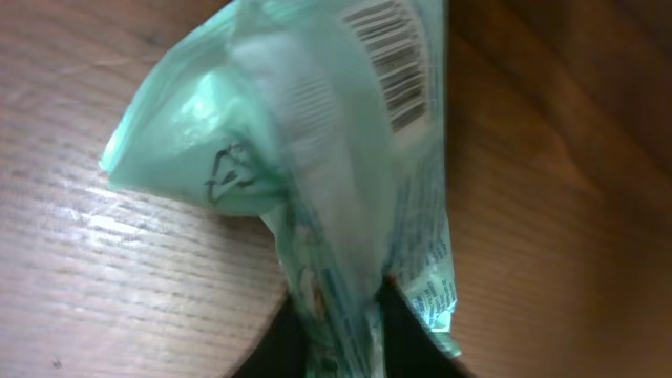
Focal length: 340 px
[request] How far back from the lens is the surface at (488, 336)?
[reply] Maybe 14.6 cm.
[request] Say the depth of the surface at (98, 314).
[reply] Maybe 9.9 cm.
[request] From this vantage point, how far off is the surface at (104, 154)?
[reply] It's roughly 8.4 cm from the lens.
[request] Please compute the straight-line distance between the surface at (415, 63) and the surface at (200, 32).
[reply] I'd say 5.3 cm.
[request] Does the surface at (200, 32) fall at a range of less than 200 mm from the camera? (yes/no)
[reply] yes
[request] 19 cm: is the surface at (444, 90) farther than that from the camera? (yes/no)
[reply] no
